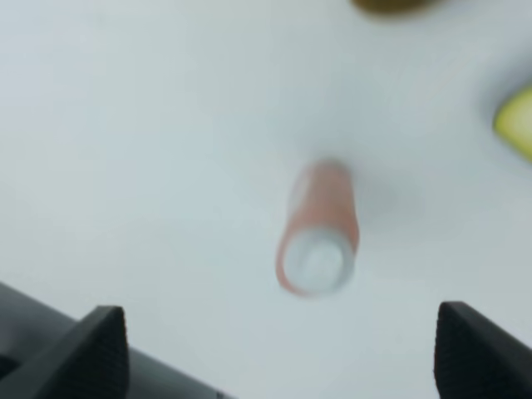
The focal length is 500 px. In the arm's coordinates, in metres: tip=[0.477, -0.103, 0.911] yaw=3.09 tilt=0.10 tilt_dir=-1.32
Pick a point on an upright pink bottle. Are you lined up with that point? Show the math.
Upright pink bottle: pixel (319, 229)
Where the gripper would land: (280, 164)
Offset right in the image ≈ 0.015 m
Offset up in the image ≈ -0.002 m
Image right, in the arm's axes = (cos(yaw), sin(yaw)) = (cos(3.09), sin(3.09)) = (-0.999, 0.052)
Image up, in the arm's axes = (-sin(yaw), cos(yaw)) = (-0.052, -0.999)
Move = offset right × image right + offset up × image up = 0.015 × (-0.999, 0.052) + (-0.002) × (-0.052, -0.999) = (-0.015, 0.003) m
Target = tip + move = (0.477, -0.103) + (-0.015, 0.003) = (0.462, -0.100) m
Length of the move = √((-0.015)² + 0.003²) = 0.015 m
Lined up (within 0.02 m)? 0.015 < 0.02, so yes
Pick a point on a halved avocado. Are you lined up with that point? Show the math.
Halved avocado: pixel (519, 121)
Where the gripper would land: (280, 164)
Offset right in the image ≈ 0.120 m
Offset up in the image ≈ 0.028 m
Image right, in the arm's axes = (cos(yaw), sin(yaw)) = (cos(3.09), sin(3.09)) = (-0.999, 0.052)
Image up, in the arm's axes = (-sin(yaw), cos(yaw)) = (-0.052, -0.999)
Move = offset right × image right + offset up × image up = 0.120 × (-0.999, 0.052) + 0.028 × (-0.052, -0.999) = (-0.121, -0.022) m
Target = tip + move = (0.477, -0.103) + (-0.121, -0.022) = (0.356, -0.125) m
Length of the move = √((-0.121)² + (-0.022)²) = 0.123 m
Lined up (within 0.02 m)? 0.123 ≥ 0.02, so no
